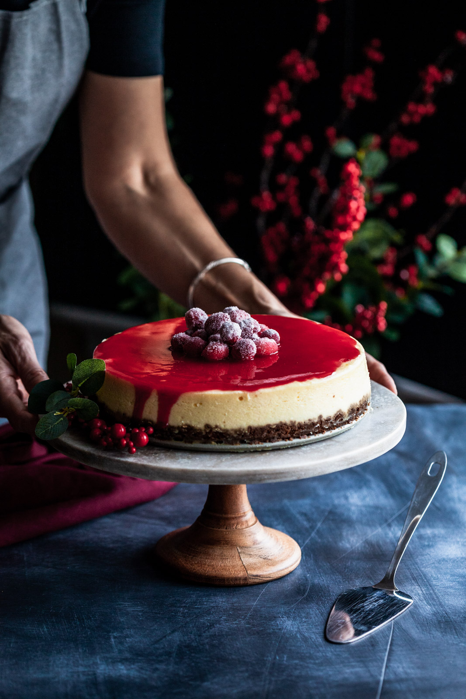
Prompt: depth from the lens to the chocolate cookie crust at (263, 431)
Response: Approximately 87.6 centimeters.

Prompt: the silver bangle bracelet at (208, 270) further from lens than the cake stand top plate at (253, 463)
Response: Yes.

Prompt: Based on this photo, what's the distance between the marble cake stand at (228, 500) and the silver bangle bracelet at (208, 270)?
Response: Approximately 31.5 centimeters.

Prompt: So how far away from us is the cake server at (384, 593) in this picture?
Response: Approximately 87.7 centimeters.

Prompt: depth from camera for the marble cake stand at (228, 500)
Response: Approximately 93.5 centimeters.

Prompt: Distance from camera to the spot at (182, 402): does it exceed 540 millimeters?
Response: Yes.

